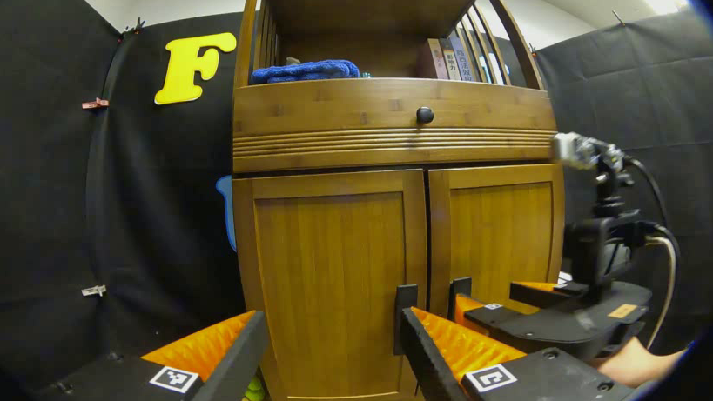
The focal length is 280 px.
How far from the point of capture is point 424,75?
722mm

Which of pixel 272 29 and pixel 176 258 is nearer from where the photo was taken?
pixel 272 29

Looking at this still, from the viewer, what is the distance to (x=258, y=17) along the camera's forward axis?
0.483 m

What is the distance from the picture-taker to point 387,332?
0.400m

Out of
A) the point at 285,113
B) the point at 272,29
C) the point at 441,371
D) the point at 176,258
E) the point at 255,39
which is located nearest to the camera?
the point at 441,371

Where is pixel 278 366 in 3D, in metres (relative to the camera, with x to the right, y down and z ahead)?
(-0.125, 0.329, 0.387)

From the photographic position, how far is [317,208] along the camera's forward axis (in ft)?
1.252

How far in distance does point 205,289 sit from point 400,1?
3.796 ft

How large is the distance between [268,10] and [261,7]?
0.065 meters

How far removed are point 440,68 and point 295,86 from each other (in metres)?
0.449

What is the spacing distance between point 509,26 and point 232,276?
1.088m

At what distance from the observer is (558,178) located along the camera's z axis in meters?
0.409

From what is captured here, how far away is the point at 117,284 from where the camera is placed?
0.651 metres

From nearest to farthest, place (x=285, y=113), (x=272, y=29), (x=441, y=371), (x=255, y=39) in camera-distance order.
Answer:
1. (x=441, y=371)
2. (x=285, y=113)
3. (x=255, y=39)
4. (x=272, y=29)

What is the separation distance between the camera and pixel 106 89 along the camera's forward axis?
1.985 feet

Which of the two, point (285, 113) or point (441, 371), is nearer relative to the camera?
point (441, 371)

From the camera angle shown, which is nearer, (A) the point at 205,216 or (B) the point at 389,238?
(B) the point at 389,238

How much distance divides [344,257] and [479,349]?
0.994 feet

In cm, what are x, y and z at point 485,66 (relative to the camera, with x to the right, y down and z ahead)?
(36.7, -40.9, 62.7)

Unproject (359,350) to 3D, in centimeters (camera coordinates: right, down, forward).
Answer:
(1.2, 28.3, 39.9)

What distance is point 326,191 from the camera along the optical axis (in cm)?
37.9

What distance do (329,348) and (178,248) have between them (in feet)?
2.085

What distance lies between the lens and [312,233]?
38.3 centimetres
